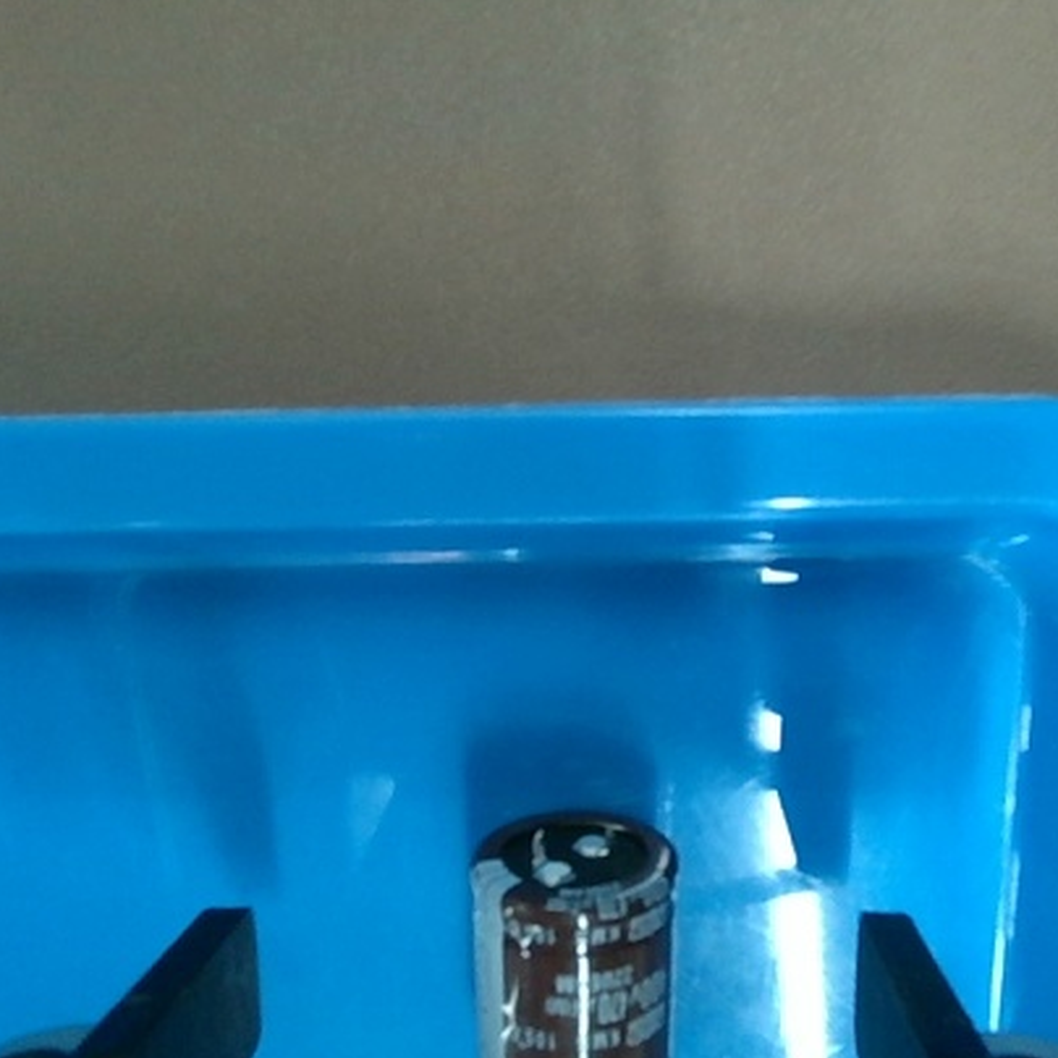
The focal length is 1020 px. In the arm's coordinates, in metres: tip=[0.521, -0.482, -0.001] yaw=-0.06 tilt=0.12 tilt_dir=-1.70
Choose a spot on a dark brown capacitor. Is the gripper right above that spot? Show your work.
Dark brown capacitor: at (577, 993)
Where the gripper would land: (557, 968)
Offset right in the picture ≈ 0.005 m
Offset up in the picture ≈ 0.012 m (measured parallel to the ground, though from here the point appears below the landing spot)
Picture right, in the arm's axes = (cos(yaw), sin(yaw)) = (cos(-0.06), sin(-0.06)) = (0.998, -0.060)
Picture up, in the arm's axes = (-sin(yaw), cos(yaw)) = (0.060, 0.998)
Move = offset right · picture right + offset up · picture up = 0.005 · (0.998, -0.060) + 0.012 · (0.060, 0.998) = (0.006, 0.012) m
Target = tip + move = (0.521, -0.482) + (0.006, 0.012) = (0.527, -0.470) m
Length of the move = √(0.006² + 0.012²) = 0.013 m
Lined up (within 0.02 m)? 0.013 < 0.02, so yes
